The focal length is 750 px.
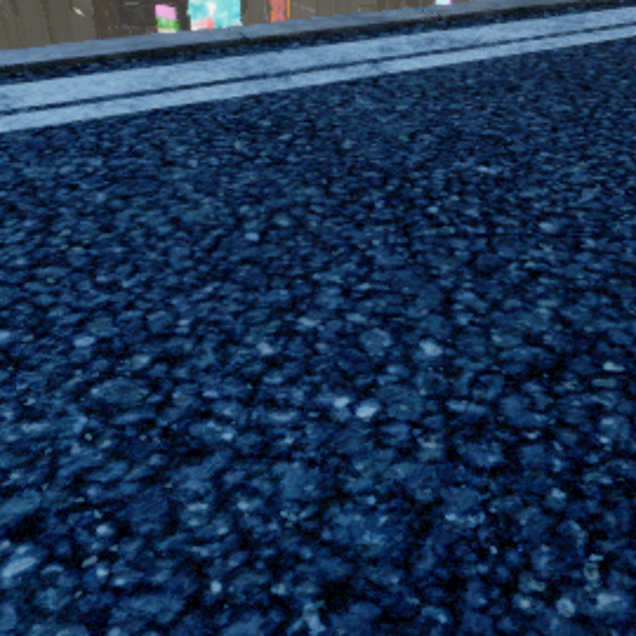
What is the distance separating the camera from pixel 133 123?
2903 millimetres

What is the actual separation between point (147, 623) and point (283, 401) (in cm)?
53

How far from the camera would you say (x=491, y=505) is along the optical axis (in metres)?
1.21

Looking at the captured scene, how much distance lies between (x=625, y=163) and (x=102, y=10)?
107ft

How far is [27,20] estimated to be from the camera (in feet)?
122

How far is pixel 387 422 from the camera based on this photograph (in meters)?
1.40

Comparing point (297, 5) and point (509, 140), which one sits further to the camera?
point (297, 5)

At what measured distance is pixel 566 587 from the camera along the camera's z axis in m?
1.06

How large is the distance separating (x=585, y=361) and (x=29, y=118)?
2278 millimetres

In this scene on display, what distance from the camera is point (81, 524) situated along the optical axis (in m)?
1.21

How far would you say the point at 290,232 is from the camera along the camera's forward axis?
2113mm

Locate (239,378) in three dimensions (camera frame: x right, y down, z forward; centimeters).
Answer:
(-15, 13, 153)

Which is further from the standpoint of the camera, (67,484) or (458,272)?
(458,272)

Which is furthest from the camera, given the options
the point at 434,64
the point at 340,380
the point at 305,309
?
the point at 434,64

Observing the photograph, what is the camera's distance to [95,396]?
1491mm

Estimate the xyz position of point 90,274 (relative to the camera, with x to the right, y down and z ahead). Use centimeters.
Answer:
(-55, -10, 192)

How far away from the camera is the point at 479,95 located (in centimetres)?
324

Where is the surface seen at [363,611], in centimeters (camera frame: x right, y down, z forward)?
(7, 42, 104)

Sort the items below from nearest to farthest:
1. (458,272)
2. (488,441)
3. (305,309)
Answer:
(488,441)
(305,309)
(458,272)

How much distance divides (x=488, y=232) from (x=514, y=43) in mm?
2354

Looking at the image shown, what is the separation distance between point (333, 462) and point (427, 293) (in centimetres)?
64

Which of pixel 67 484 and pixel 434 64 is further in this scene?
pixel 434 64

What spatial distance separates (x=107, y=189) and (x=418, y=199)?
0.94 metres
